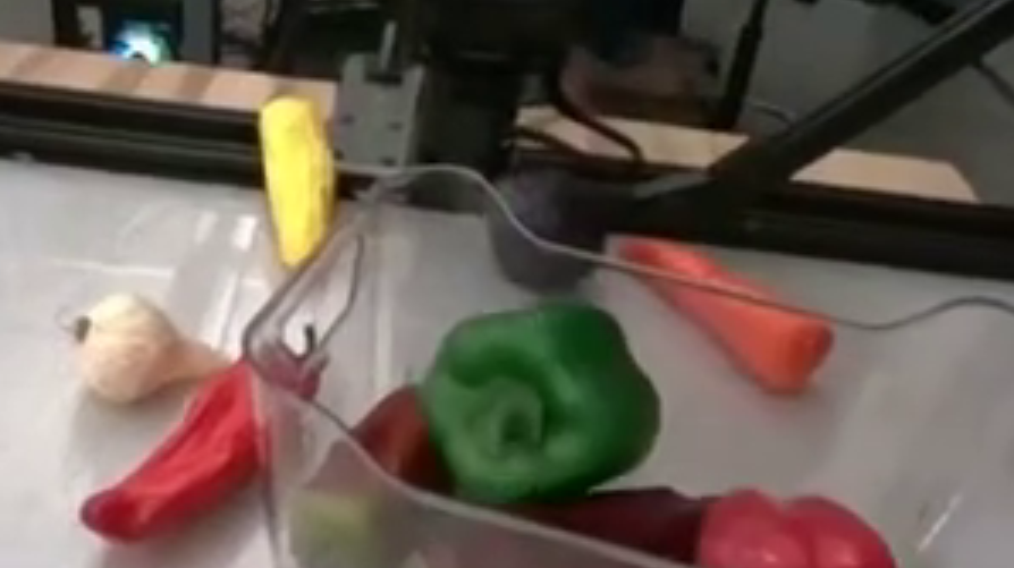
Edge to edge, how wide is the green pepper? Reply in plain English.
Answer: To grasp the green pepper, the gripper must open about 7.8 centimeters.
